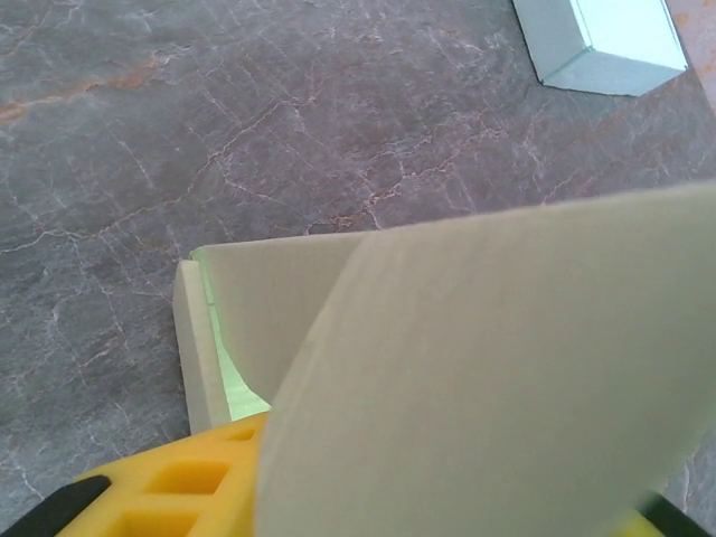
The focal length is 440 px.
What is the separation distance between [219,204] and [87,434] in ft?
0.32

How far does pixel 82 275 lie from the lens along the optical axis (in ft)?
0.51

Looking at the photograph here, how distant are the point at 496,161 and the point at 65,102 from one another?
0.23 m

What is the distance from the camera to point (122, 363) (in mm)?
154

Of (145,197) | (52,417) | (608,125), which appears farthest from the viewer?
(608,125)

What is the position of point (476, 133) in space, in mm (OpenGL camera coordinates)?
(79, 86, -279)

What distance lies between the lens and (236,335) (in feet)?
0.43

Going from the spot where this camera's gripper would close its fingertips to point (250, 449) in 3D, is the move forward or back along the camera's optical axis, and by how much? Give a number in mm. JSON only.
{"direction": "back", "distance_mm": 22}

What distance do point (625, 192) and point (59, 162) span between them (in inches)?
15.01

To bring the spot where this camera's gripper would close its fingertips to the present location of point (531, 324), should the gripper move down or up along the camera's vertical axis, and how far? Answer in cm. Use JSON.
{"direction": "up", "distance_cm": 2.8}

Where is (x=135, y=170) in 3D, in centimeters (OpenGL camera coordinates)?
(-8.5, 3.9, -17.2)

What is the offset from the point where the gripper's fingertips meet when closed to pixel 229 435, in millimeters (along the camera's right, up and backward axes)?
(-23, 5, 16)

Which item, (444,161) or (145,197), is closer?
(145,197)

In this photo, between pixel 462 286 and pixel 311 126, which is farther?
pixel 311 126

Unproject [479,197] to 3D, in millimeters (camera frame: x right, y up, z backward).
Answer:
(77, 44, -266)

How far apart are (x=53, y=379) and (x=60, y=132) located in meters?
0.09

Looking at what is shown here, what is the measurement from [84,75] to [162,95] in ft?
0.09

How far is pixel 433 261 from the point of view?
0.06 metres

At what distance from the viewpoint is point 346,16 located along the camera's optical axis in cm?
25.0

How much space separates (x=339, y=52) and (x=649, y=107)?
1.117 ft

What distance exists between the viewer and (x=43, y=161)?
0.516 ft

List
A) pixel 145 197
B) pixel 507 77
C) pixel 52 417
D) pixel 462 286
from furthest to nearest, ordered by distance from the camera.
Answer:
pixel 507 77 → pixel 145 197 → pixel 52 417 → pixel 462 286

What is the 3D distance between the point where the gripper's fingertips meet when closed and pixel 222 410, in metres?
0.06

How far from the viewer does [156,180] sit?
0.17 metres

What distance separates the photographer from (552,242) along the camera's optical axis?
0.05m

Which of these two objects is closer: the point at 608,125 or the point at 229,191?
the point at 229,191

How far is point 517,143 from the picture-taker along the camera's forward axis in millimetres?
298
